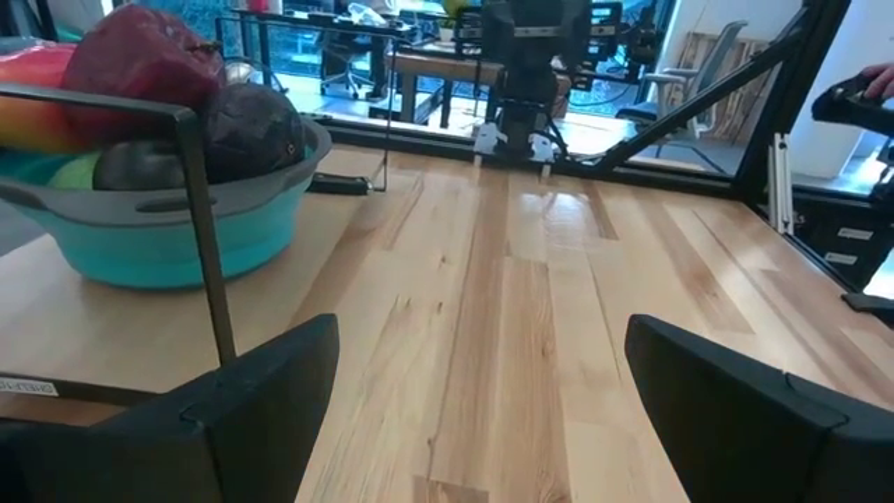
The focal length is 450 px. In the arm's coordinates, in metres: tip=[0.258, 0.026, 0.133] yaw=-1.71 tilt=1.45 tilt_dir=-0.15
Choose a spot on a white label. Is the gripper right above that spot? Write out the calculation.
White label: pixel (28, 384)
Spot straight below the gripper: below the picture
Gap right in the picture ≈ -0.206 m
Gap up in the picture ≈ 0.075 m
Picture right, in the arm's axes = (cos(yaw), sin(yaw)) = (cos(-1.71), sin(-1.71)) = (-0.139, -0.990)
Picture up, in the arm's axes = (-sin(yaw), cos(yaw)) = (0.990, -0.139)
Move = gap right × picture right + gap up × picture up = -0.206 × (-0.139, -0.990) + 0.075 × (0.990, -0.139) = (0.103, 0.194) m
Target = tip + move = (0.258, 0.026) + (0.103, 0.194) = (0.361, 0.220) m
Length of the move = √(0.103² + 0.194²) = 0.220 m
Lined up (within 0.02 m)? 0.220 ≥ 0.02, so no
